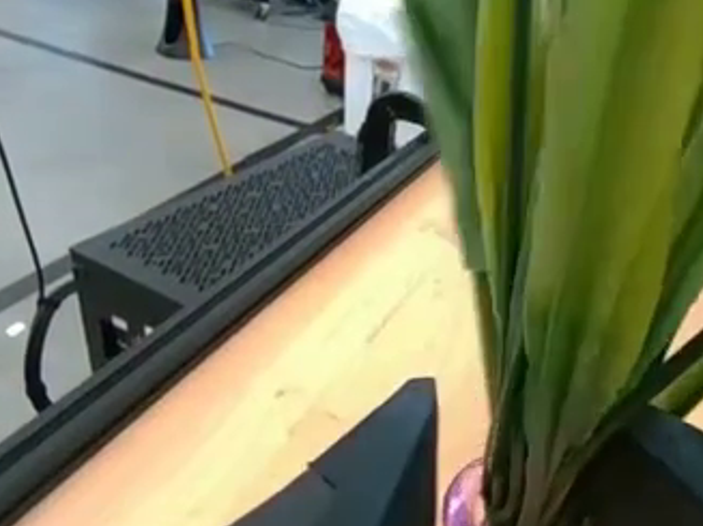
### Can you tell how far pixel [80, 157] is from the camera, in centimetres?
250.1 centimetres.

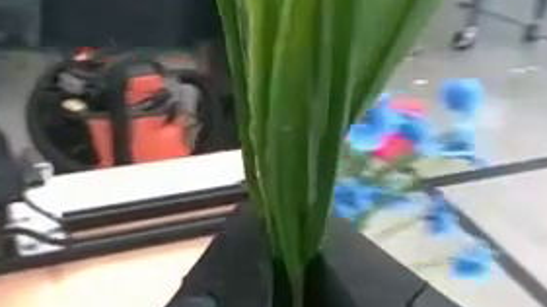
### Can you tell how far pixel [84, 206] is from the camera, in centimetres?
80.7 centimetres.

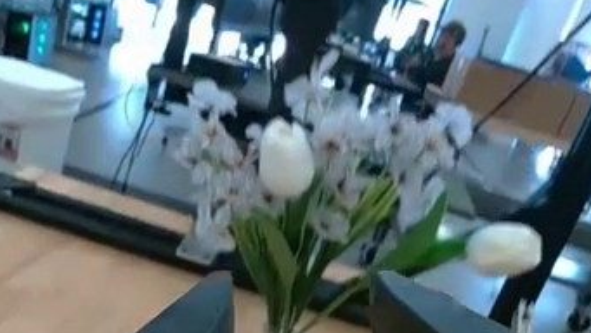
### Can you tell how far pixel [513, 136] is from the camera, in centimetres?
221.7 centimetres.

